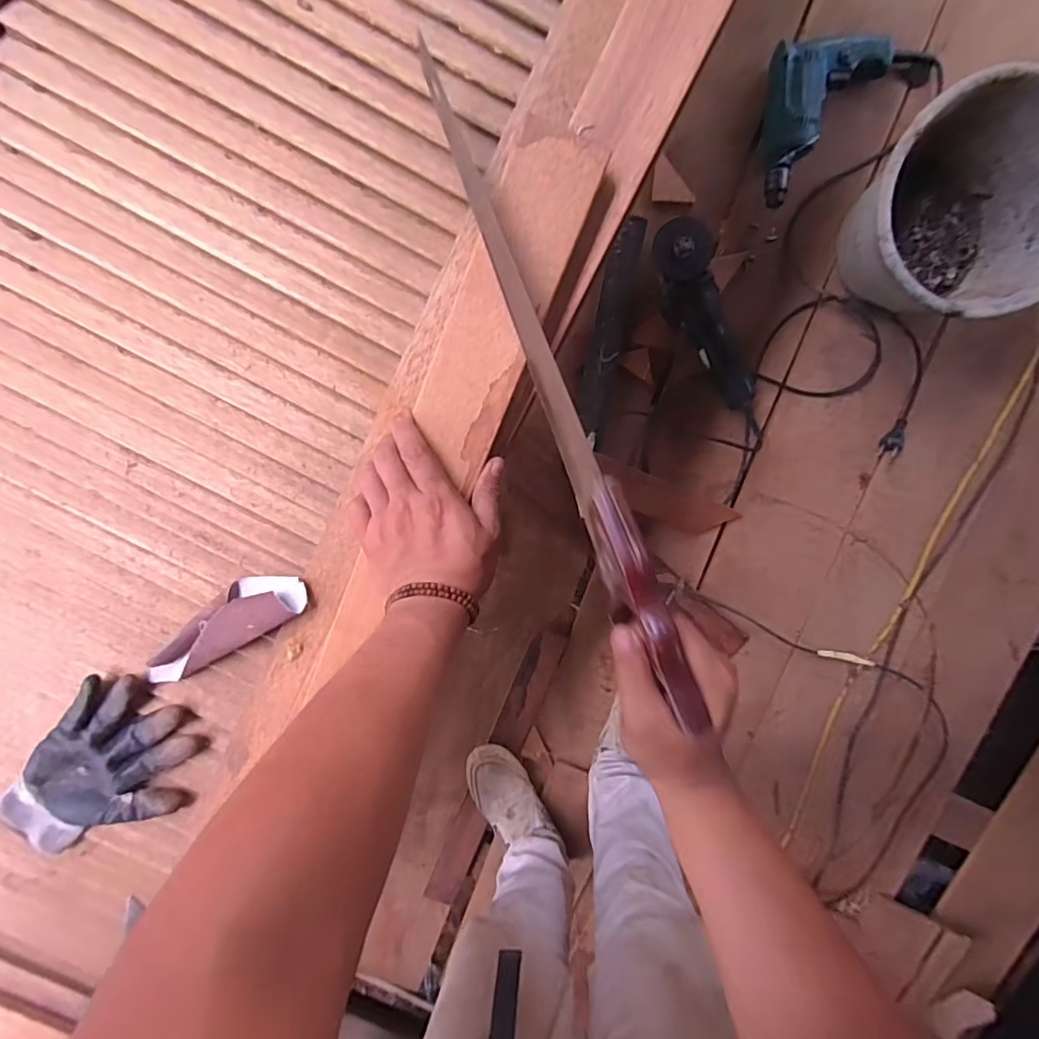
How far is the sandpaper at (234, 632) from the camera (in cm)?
48.3
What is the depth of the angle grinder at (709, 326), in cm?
85.0
